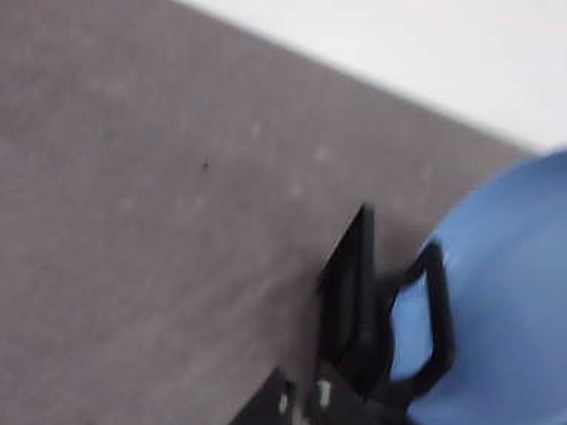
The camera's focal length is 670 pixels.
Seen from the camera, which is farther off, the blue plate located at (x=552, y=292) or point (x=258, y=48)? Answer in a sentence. Between the blue plate located at (x=552, y=292) and point (x=258, y=48), the object deeper in the scene is point (x=258, y=48).
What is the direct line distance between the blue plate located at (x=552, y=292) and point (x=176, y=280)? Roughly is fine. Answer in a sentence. The distance separating the blue plate located at (x=552, y=292) and point (x=176, y=280) is roughly 23 cm.
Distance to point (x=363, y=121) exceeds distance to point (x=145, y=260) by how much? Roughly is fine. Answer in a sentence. With point (x=145, y=260) set to zero depth, point (x=363, y=121) sits at 26 cm.
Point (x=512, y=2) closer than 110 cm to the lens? Yep
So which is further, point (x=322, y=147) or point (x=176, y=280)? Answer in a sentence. Comparing point (x=322, y=147) with point (x=176, y=280), the object at greater depth is point (x=322, y=147).
